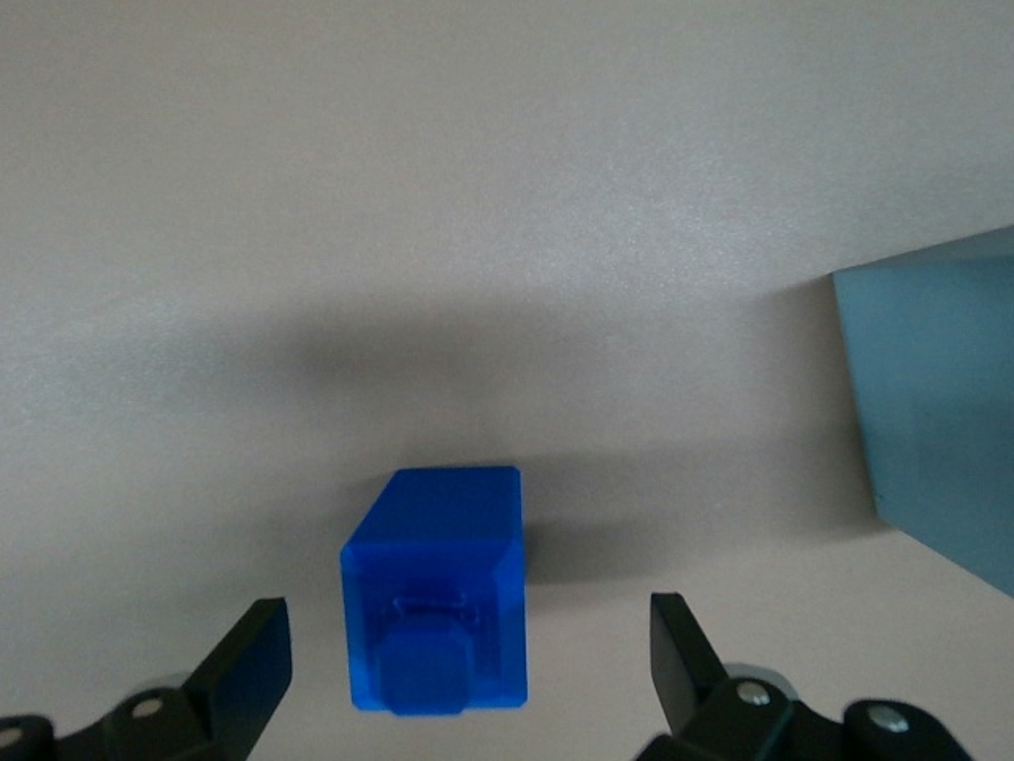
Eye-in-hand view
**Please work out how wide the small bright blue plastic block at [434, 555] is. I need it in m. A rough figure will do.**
Around 0.05 m, I'd say.

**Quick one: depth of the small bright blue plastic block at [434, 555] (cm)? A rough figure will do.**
The depth is 15 cm.

